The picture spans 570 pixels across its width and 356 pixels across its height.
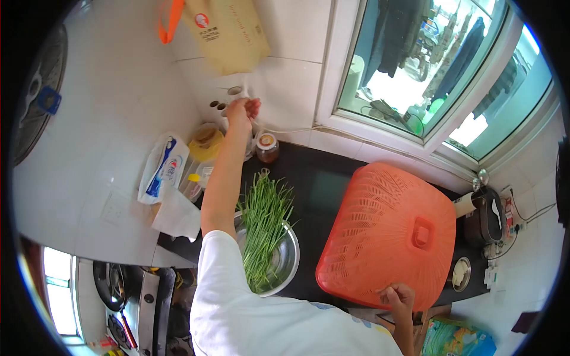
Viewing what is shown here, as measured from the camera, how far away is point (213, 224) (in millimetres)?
314

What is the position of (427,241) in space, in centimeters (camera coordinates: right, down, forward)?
(42.5, 18.9, 42.8)

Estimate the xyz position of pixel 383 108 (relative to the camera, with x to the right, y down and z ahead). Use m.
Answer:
(0.414, -0.327, 0.694)

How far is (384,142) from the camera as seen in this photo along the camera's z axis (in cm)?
60.4

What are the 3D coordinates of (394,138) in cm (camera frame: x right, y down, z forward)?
(38.2, -15.7, 58.4)

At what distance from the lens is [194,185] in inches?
24.45

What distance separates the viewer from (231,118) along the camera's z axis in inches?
15.70

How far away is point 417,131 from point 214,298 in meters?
0.906

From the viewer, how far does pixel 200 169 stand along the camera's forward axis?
23.20 inches

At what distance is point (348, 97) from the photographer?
58.5 cm

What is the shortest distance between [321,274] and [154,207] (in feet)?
1.971

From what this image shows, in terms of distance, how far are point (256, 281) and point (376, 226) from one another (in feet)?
1.358

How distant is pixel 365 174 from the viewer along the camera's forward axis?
61.3cm

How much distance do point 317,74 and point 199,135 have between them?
513 millimetres

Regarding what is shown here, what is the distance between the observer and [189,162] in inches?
23.15

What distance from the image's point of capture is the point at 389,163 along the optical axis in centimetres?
66.8

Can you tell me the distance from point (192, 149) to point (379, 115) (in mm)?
769
